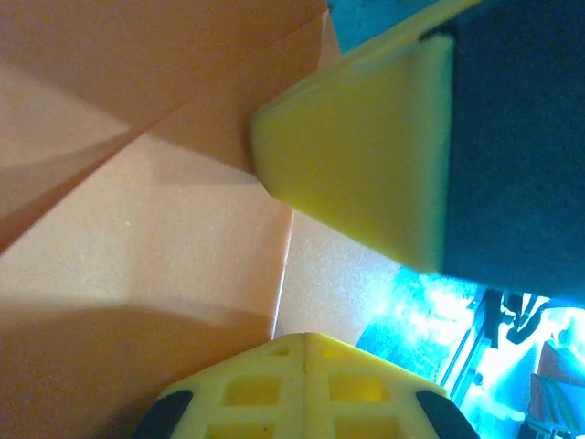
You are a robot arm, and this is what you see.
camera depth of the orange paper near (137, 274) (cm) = 6
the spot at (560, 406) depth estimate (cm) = 57
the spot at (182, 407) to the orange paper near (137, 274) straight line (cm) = 2
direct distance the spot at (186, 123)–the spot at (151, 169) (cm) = 1
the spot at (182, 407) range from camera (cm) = 6
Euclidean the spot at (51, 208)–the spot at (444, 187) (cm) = 5
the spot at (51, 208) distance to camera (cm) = 5
